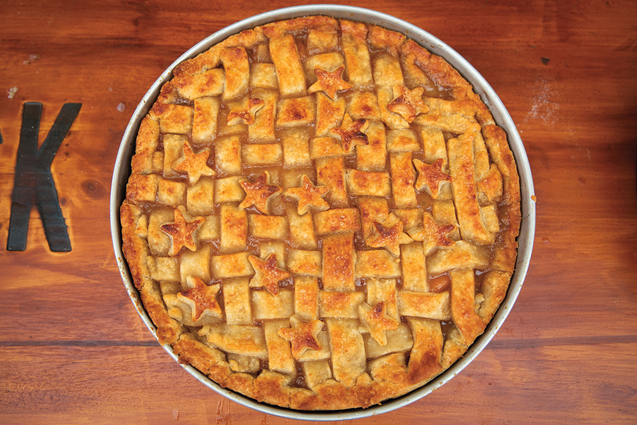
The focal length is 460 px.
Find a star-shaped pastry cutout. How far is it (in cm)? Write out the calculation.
Location: (432, 233)
Endpoints: (408, 230), (455, 242)
Apparent size = √((455 - 408)² + (242 - 230)²) = 49 px
Physical size ≈ 3.5 cm
Depth = focal length × physical size / apparent size = 460 × 3.5 / 49 = 32.9 cm
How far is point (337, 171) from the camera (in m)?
0.332
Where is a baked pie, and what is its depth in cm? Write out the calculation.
Location: (322, 213)
Endpoints: (134, 159), (513, 271)
Apparent size = √((513 - 134)² + (271 - 159)²) = 395 px
Physical size ≈ 29.0 cm
Depth = focal length × physical size / apparent size = 460 × 29.0 / 395 = 33.8 cm
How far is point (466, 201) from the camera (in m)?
0.332
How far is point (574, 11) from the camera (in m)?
0.412
